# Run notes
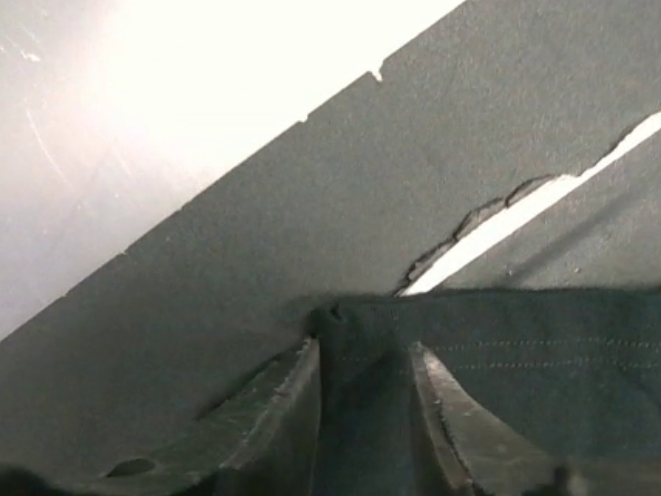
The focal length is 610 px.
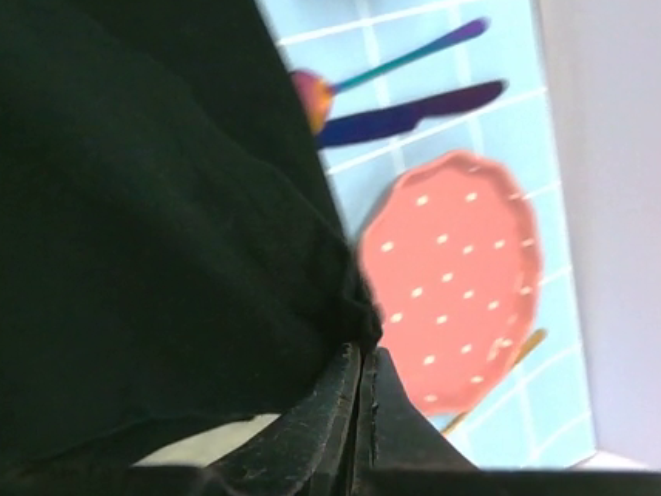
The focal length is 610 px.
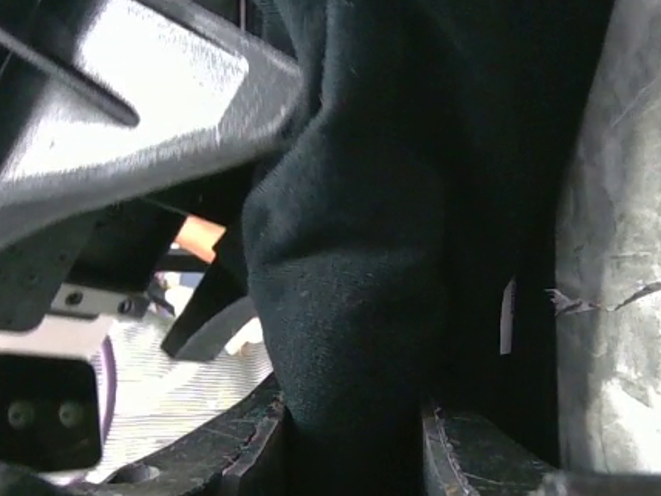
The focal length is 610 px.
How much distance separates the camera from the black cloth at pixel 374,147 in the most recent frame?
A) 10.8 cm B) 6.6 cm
A
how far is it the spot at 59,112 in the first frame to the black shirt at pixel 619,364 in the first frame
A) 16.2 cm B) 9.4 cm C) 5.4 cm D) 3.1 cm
A
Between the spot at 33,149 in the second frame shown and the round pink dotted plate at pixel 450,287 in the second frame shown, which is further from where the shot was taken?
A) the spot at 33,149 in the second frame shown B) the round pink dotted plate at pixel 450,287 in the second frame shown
B
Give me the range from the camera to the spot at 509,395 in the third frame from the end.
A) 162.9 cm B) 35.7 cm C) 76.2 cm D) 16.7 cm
D
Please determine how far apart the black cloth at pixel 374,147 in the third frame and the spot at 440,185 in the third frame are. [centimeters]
1.6 cm
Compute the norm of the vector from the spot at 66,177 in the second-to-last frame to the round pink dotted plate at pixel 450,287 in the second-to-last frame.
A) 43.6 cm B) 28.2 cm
B
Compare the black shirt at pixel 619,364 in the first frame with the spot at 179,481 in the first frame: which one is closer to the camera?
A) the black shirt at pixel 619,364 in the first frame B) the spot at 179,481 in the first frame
B
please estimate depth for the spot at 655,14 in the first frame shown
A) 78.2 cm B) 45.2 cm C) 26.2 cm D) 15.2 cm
D
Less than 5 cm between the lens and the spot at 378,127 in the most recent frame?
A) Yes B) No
B
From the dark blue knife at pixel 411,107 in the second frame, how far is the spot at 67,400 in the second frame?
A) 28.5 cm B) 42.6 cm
A
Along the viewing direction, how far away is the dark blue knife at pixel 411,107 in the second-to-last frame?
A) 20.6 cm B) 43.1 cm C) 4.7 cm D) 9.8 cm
B
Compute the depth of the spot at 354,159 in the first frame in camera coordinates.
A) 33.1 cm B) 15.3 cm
B
